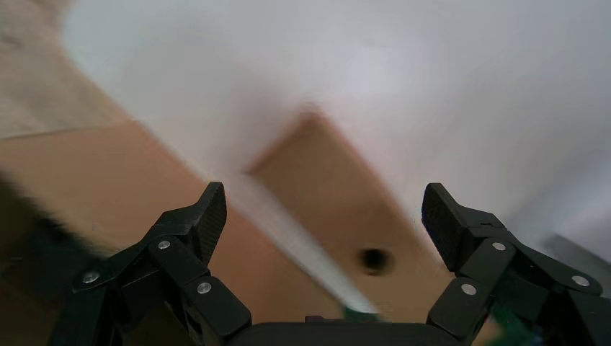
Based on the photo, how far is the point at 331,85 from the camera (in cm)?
39.8

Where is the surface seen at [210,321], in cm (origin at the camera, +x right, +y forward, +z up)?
(-2.3, 7.5, -3.5)

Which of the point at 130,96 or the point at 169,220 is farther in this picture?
the point at 130,96

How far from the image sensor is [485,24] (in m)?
0.386

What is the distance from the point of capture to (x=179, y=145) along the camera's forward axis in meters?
0.408

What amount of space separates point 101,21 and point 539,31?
533mm

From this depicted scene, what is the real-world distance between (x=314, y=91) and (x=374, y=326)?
356mm

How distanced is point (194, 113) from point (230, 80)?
2.49 inches

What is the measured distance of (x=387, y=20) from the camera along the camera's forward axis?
0.378m

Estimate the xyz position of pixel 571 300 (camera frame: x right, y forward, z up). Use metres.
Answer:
(0.072, 0.084, -0.033)

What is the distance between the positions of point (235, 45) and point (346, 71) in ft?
0.455

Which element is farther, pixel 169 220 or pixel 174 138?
pixel 174 138

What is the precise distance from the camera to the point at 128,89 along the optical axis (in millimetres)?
382

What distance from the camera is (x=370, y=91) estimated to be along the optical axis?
40.4 cm

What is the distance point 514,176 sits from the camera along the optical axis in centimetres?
46.1

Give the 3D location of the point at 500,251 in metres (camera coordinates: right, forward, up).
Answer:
(0.064, 0.102, -0.025)

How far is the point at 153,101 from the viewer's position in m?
0.388

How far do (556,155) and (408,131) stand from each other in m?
0.231

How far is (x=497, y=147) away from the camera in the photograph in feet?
1.452

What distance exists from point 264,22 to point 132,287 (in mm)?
348

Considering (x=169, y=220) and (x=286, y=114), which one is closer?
(x=169, y=220)
